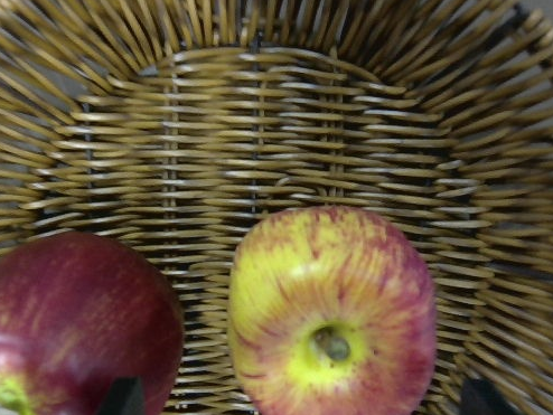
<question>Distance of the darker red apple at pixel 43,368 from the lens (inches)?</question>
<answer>6 inches from the camera.</answer>
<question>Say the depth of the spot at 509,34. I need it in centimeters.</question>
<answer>It's about 18 centimeters away.</answer>
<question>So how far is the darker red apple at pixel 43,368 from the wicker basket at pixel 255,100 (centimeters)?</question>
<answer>It comes to 13 centimeters.</answer>
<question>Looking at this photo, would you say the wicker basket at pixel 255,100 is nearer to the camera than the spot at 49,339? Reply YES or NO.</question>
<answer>NO</answer>
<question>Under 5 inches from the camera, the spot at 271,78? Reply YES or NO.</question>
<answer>NO</answer>
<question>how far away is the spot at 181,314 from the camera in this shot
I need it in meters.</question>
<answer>Maybe 0.20 meters.</answer>
